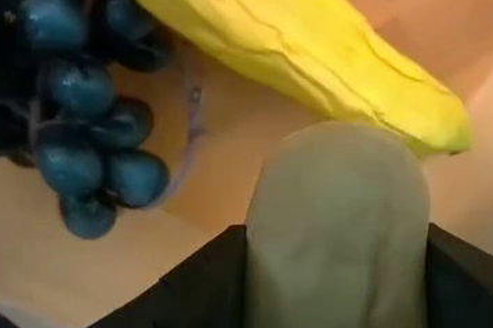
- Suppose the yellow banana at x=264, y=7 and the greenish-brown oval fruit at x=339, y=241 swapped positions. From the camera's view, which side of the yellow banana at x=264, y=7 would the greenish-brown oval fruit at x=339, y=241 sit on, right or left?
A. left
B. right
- A
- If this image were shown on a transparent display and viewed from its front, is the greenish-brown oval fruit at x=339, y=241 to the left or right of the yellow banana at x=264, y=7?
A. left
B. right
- B
